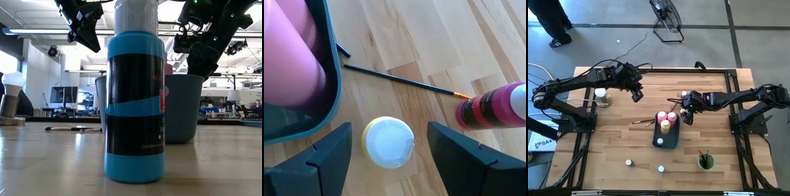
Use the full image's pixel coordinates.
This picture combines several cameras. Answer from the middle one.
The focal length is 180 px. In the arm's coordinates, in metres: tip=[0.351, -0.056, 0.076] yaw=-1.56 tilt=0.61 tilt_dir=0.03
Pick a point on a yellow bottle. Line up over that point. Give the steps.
Yellow bottle: pixel (388, 142)
Spot straight below the gripper: (393, 127)
Offset right in the image ≈ -0.004 m
Offset up in the image ≈ -0.008 m
Image right, in the arm's axes = (cos(yaw), sin(yaw)) = (cos(-1.56), sin(-1.56)) = (0.011, -1.000)
Image up, in the arm's axes = (-sin(yaw), cos(yaw)) = (1.000, 0.011)
Move = offset right · image right + offset up · image up = -0.004 · (0.011, -1.000) + (-0.008) · (1.000, 0.011) = (-0.008, 0.004) m
Goal = tip + move = (0.351, -0.056) + (-0.008, 0.004) = (0.343, -0.052) m
Length of the move = √((-0.008)² + 0.004²) = 0.009 m
Lined up to begin with (within 0.02 m)? 0.009 < 0.02, so yes
